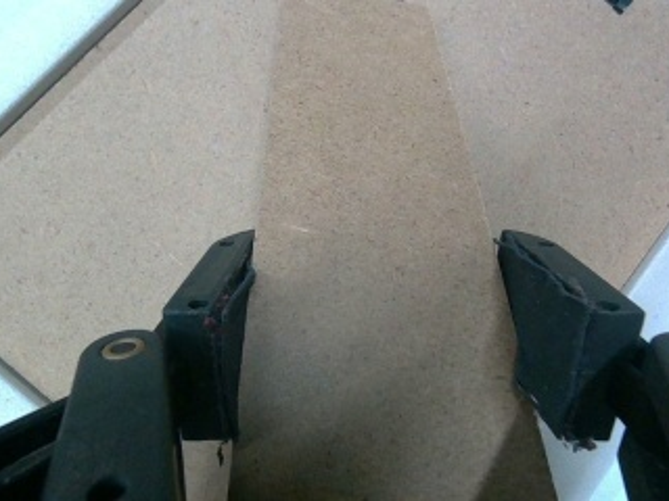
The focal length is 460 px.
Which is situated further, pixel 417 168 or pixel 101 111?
pixel 101 111

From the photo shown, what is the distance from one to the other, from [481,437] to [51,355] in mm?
105

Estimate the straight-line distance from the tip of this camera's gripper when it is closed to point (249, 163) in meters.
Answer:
0.052

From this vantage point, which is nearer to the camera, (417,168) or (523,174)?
(417,168)

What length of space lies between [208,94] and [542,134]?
0.108 meters

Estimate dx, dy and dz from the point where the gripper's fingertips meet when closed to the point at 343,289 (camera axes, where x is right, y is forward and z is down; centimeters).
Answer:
(-0.9, -2.4, 0.0)

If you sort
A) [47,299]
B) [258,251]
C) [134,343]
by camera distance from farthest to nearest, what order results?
[47,299] > [258,251] > [134,343]

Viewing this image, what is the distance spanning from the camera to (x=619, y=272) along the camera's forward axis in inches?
5.34

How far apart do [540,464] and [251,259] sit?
0.209 ft

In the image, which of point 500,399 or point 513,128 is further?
point 513,128

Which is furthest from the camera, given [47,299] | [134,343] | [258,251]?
[47,299]

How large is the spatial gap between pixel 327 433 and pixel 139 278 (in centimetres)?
7.1

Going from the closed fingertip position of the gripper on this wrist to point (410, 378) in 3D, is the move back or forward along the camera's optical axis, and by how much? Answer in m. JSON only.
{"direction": "back", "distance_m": 0.031}

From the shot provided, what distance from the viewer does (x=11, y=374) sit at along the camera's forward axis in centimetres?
11.3

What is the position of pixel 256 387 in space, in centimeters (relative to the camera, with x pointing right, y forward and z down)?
(-1.4, 8.1, 2.4)

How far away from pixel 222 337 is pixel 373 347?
0.028 meters

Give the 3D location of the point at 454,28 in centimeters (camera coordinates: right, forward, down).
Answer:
(4.3, 16.1, -7.9)

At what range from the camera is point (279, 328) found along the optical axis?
85 mm

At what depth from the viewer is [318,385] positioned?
0.267 ft

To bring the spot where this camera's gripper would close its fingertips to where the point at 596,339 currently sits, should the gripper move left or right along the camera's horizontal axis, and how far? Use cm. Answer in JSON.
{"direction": "right", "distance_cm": 2.9}

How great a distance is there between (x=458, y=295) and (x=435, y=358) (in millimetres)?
13

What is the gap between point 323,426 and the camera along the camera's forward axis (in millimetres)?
78

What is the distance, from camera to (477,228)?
0.095 meters

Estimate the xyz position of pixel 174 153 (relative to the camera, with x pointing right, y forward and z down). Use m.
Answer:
(-0.047, 0.133, -0.028)

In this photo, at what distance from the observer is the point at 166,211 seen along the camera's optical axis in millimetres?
127

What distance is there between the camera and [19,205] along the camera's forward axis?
5.00 inches

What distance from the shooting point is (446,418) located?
0.260 ft
